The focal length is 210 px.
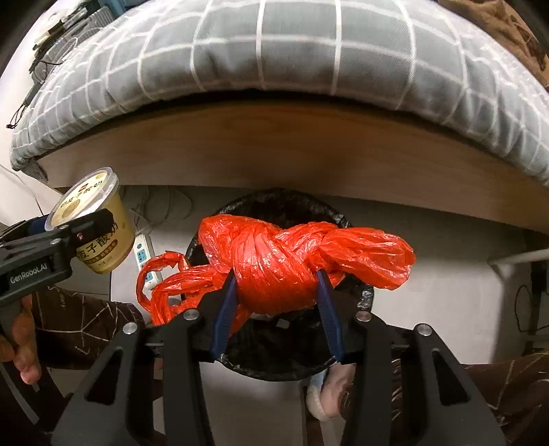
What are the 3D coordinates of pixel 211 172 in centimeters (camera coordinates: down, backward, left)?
(-7.4, -28.9, 9.8)

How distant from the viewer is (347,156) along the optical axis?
8.50 inches

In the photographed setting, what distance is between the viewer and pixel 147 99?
12.9cm

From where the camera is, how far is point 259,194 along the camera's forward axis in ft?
1.025

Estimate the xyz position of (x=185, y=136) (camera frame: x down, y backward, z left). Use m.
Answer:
(-0.099, -0.209, 0.108)

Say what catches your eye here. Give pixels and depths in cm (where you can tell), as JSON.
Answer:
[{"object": "knotted red plastic bag", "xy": [292, 261], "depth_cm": 10.9}, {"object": "bin", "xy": [357, 295]}]

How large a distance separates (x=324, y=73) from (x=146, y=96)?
5.48 inches

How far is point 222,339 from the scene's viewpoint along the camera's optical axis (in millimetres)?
71

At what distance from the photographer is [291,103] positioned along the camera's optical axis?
6.27 inches

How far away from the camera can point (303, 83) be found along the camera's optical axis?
0.384 feet

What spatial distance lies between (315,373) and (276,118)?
30.7 cm

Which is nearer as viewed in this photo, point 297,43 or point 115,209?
point 297,43

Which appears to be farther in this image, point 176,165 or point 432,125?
point 176,165

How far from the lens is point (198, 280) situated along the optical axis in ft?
0.410

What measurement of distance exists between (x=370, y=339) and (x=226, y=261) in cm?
8.8

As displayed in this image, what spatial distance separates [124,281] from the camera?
1.797 ft

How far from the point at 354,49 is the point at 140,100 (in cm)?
16.9

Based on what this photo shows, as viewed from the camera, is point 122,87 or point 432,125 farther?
point 432,125
